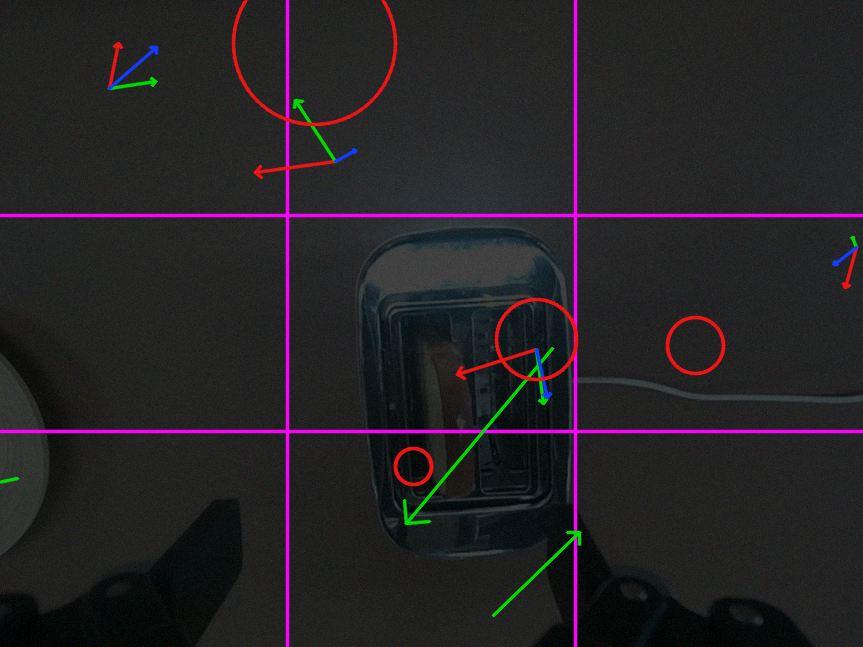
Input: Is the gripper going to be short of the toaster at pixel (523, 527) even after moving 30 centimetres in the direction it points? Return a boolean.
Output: false
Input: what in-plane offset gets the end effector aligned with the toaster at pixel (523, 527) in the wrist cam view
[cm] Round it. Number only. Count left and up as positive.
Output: -8, -12
